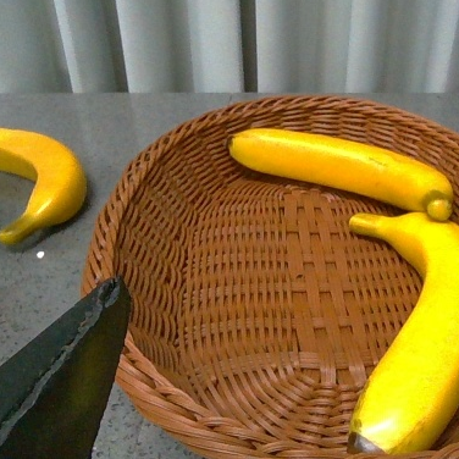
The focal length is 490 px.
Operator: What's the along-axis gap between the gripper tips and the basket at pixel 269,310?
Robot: It's 13.7 cm.
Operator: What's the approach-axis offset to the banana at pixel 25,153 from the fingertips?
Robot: About 29.8 cm.
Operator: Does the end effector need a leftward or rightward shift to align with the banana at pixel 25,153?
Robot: Going by the photo, left.
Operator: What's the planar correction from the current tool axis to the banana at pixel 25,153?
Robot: It's 22.4 cm to the left and 12.3 cm down.
